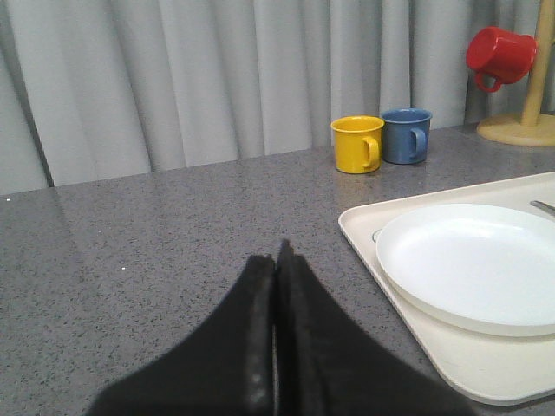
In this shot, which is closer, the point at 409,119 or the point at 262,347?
the point at 262,347

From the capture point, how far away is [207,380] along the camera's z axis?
2.44 inches

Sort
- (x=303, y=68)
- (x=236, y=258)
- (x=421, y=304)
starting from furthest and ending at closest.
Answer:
(x=303, y=68) > (x=236, y=258) > (x=421, y=304)

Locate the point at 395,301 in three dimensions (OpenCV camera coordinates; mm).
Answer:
(96, 93, 353)

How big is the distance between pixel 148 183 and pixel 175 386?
64.1cm

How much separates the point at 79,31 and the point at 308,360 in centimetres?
66.0

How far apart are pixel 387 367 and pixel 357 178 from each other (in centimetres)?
55.7

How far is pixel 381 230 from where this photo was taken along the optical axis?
1.439 feet

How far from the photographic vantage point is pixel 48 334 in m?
0.370

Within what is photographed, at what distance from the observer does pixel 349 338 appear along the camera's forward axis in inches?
3.02

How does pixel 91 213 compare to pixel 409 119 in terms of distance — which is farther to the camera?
pixel 409 119

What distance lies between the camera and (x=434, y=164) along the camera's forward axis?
2.097ft

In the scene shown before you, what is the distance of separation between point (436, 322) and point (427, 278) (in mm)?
58

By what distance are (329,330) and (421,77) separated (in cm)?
74.8

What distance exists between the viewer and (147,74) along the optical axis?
0.666 metres

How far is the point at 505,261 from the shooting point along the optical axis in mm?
401

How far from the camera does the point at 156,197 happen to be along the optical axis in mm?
619

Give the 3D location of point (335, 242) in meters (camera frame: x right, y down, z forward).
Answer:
(0.062, 0.058, 0.464)

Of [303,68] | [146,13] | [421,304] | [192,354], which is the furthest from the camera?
[303,68]

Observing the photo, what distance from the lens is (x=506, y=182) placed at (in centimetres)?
53.6

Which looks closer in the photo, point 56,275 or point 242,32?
point 56,275

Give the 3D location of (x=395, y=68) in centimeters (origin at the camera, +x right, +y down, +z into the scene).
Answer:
(19.8, -20.3, 72.4)
